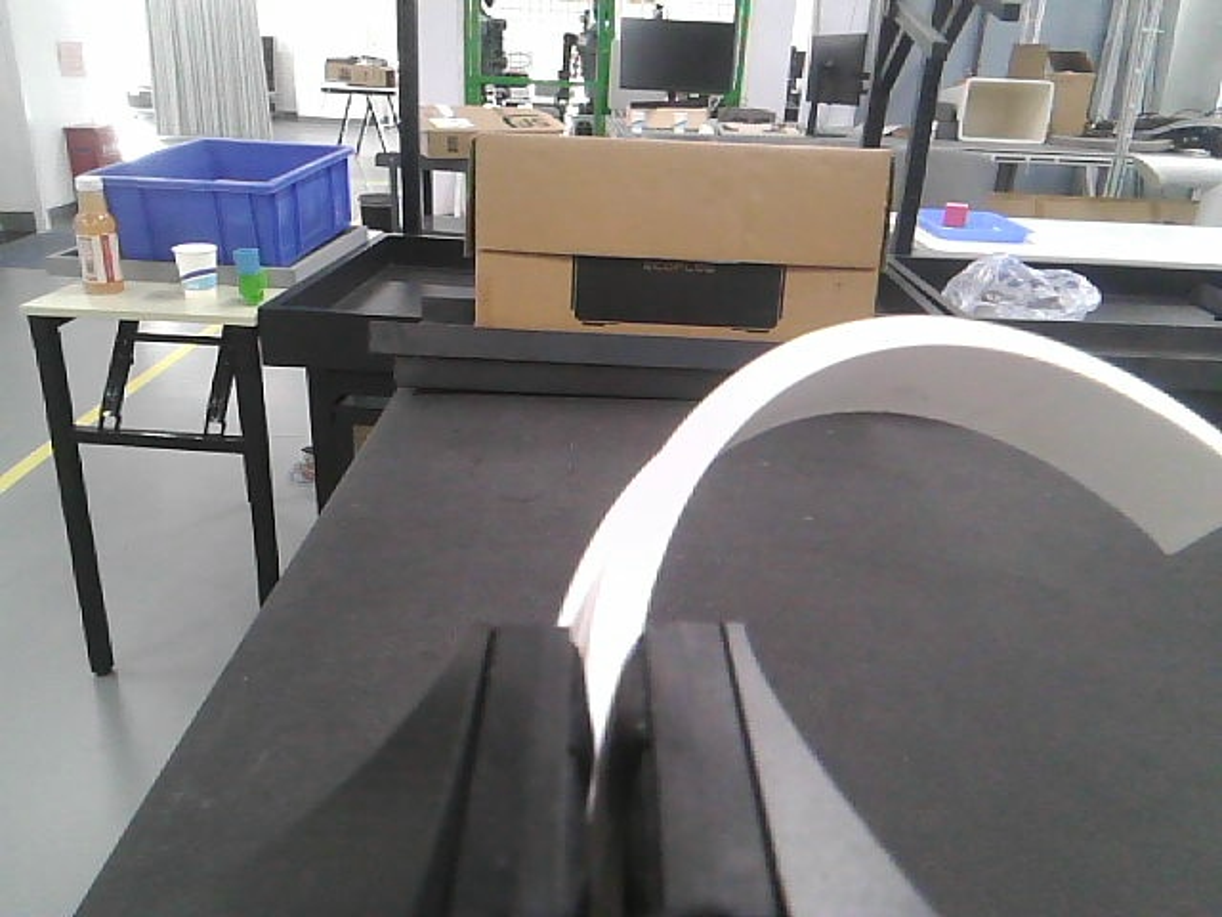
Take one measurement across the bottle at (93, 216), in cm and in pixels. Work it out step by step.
Actual size ≈ 19.5 cm
Opposite edges: (86, 174), (107, 293)
Apparent size = √((107 - 86)² + (293 - 174)²) = 121 px
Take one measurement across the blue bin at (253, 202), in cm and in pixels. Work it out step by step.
Actual size ≈ 44.6 cm
Opposite edges: (108, 196), (351, 206)
Apparent size = √((351 - 108)² + (206 - 196)²) = 243 px
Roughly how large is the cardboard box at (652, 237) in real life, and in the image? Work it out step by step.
Actual size ≈ 45.8 cm
Opposite edges: (473, 230), (883, 246)
Apparent size = √((883 - 473)² + (246 - 230)²) = 410 px
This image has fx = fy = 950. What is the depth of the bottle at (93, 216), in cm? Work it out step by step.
Distance from the camera = focal length × actual size / apparent size = 950 × 19.5 / 121 = 153.1 cm
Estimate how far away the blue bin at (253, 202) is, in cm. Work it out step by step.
Distance from the camera = focal length × actual size / apparent size = 950 × 44.6 / 243 = 174.4 cm
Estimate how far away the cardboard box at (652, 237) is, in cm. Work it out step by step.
Distance from the camera = focal length × actual size / apparent size = 950 × 45.8 / 410 = 106.1 cm
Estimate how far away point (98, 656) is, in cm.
183.0
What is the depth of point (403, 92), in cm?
199.8
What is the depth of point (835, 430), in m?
1.037
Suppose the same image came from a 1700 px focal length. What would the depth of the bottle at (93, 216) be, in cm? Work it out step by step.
Distance from the camera = focal length × actual size / apparent size = 1700 × 19.5 / 121 = 274.0 cm
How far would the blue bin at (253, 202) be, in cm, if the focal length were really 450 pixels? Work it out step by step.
Distance from the camera = focal length × actual size / apparent size = 450 × 44.6 / 243 = 82.6 cm
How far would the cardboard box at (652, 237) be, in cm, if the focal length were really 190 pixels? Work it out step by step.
Distance from the camera = focal length × actual size / apparent size = 190 × 45.8 / 410 = 21.2 cm
